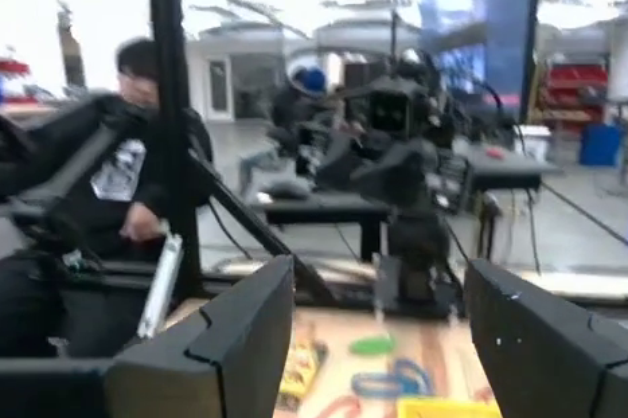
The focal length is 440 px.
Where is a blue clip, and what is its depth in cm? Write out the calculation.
Pixel: (406, 382)
Edges: (351, 383), (428, 376)
Span in the image = √((428 - 351)² + (383 - 376)²) = 77 px
Real span ≈ 9.3 cm
Depth = focal length × real span / span in the image = 440 × 9.3 / 77 = 53.1 cm
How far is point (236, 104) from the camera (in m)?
4.336
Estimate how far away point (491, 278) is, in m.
0.092
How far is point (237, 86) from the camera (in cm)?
428.7
